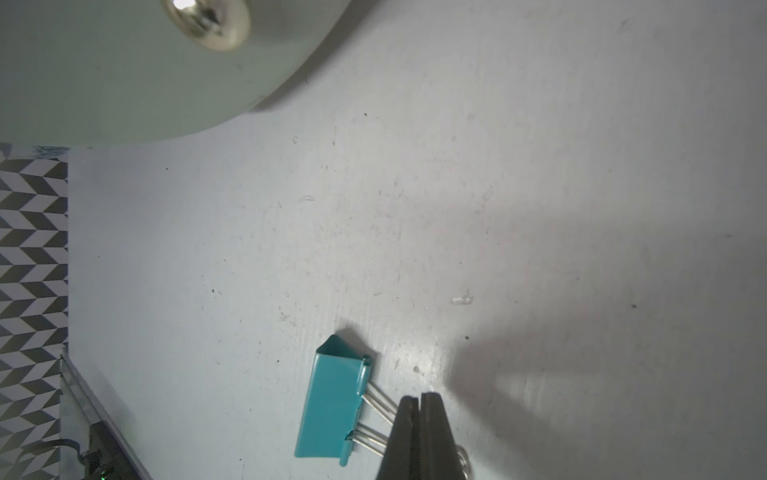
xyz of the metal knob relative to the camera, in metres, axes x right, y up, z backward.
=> [-0.049, 0.057, -0.072]
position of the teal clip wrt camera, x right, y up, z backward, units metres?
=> [-0.024, -0.048, -0.117]
